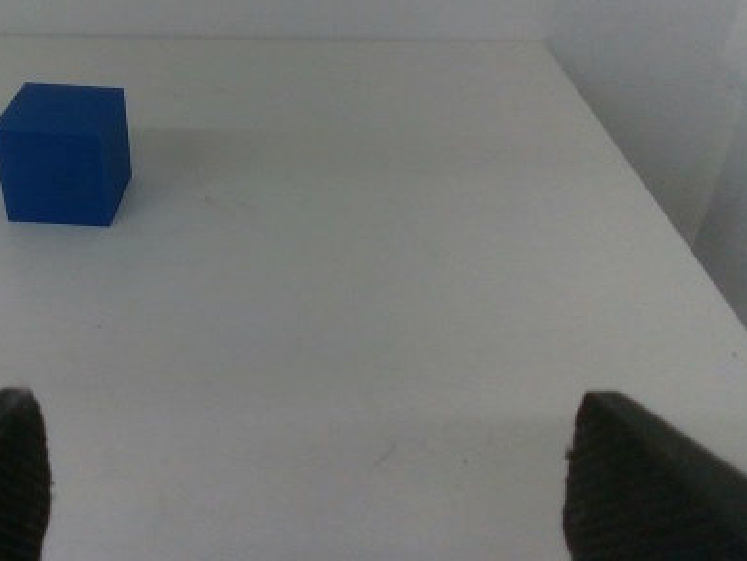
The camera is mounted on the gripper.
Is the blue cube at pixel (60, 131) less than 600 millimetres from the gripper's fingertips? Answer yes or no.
yes
